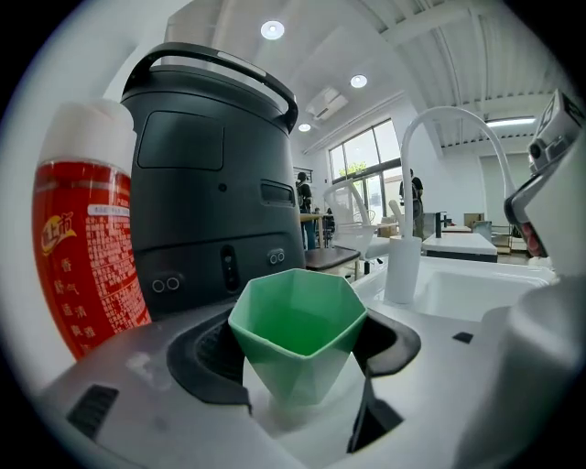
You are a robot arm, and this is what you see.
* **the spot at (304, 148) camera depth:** 603.2 cm
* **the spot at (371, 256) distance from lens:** 84.7 cm
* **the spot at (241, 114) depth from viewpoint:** 25.0 cm
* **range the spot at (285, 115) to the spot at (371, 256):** 89.4 cm
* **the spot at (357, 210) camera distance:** 86.5 cm
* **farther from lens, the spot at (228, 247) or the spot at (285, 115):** the spot at (285, 115)
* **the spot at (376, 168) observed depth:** 435.9 cm
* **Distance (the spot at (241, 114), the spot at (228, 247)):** 30.6 cm
